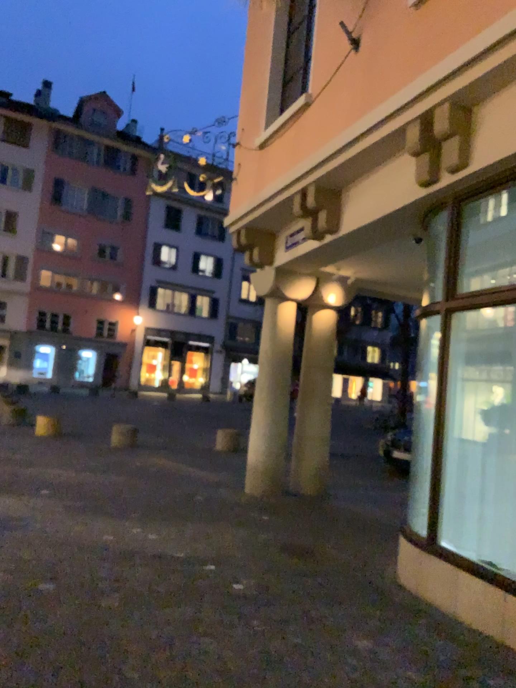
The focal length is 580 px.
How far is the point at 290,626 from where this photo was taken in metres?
3.24

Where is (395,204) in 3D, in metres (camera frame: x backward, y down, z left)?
(-4.77, -1.09, -1.14)

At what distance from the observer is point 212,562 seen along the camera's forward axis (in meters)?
4.27

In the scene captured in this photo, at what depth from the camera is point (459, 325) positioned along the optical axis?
4043 millimetres

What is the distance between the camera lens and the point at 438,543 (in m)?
4.10

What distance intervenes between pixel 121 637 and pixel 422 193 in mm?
3560

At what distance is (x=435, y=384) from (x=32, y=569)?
3.04 meters

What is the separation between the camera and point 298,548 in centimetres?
487

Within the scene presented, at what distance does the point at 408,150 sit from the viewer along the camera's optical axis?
14.3ft

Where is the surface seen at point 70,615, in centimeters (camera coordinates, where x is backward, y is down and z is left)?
(-316, 153, 102)

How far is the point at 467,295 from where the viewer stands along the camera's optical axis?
3.98 metres

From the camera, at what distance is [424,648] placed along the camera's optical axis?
314cm

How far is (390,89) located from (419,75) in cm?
51

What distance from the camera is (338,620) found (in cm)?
340

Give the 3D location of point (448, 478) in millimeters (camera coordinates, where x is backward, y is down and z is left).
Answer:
(-4062, 999, -1351)

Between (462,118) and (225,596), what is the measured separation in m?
3.50
